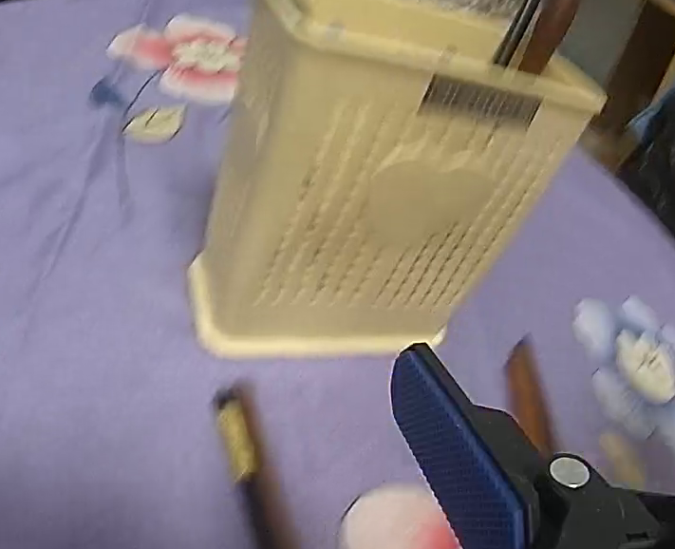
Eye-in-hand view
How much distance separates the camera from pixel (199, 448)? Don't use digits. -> Nine inches.
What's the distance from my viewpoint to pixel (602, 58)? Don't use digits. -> Forty-seven inches.
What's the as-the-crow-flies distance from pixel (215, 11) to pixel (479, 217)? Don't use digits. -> Seventeen inches.
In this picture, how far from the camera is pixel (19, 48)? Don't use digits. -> Fifteen inches.
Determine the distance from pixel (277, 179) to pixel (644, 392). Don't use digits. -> Twelve inches.
